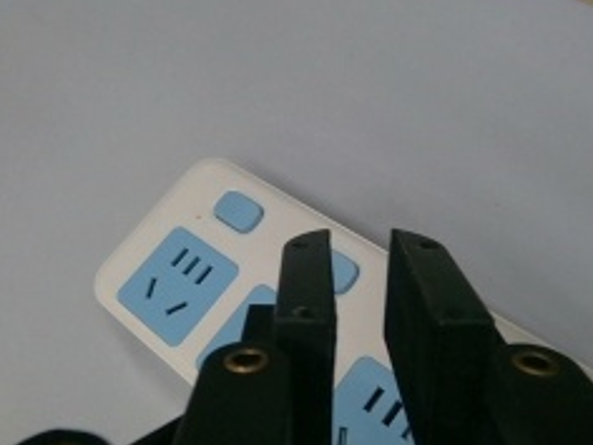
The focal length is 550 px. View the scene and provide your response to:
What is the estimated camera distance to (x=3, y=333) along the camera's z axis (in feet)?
0.77

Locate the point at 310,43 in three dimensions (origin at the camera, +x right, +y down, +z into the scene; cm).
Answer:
(0.7, -8.8, 27.2)

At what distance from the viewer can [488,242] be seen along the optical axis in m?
0.20

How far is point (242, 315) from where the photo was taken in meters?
0.17

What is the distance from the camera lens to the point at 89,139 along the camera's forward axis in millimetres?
280

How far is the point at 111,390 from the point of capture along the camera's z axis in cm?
20.7

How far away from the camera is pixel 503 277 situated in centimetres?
18.9

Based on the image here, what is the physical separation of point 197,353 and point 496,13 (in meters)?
0.20

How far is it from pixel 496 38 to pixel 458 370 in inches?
8.23

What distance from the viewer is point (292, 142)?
0.24 meters

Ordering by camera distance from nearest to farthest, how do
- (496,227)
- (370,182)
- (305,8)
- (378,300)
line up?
(378,300)
(496,227)
(370,182)
(305,8)

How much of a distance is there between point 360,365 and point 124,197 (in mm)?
147

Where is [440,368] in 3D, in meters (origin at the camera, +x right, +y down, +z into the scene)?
(0.020, 0.020, 0.073)

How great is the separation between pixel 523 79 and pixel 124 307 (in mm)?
183

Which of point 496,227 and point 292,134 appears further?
point 292,134

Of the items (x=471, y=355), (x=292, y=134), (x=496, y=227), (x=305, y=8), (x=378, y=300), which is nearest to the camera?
(x=471, y=355)

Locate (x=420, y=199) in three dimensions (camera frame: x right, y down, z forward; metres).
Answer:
(0.049, -0.009, 0.213)

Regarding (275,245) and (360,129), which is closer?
(275,245)

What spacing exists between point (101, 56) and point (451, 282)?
0.28 metres

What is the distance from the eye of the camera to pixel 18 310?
23.8 cm

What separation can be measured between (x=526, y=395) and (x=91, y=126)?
0.27 meters

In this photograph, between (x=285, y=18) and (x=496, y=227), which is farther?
(x=285, y=18)

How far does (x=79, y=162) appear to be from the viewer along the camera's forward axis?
0.27 metres
